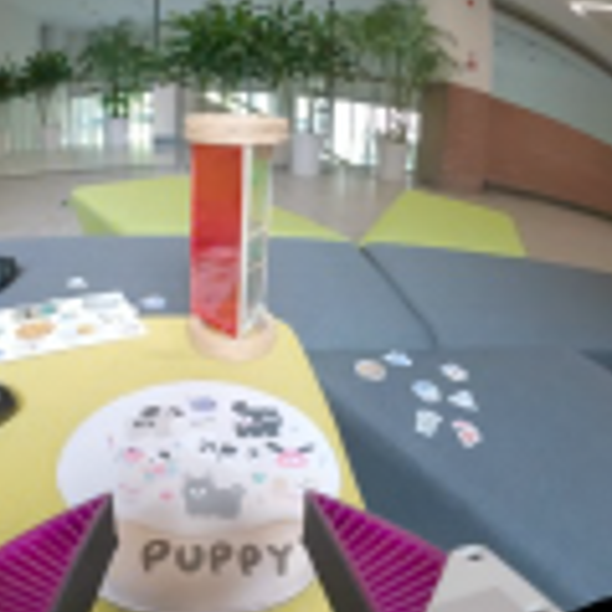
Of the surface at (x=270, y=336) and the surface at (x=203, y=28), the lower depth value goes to the surface at (x=270, y=336).
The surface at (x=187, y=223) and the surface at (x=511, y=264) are eighty-four centimetres apart.
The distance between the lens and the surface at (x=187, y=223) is one hundred six centimetres.
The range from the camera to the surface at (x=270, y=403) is forty-two centimetres.
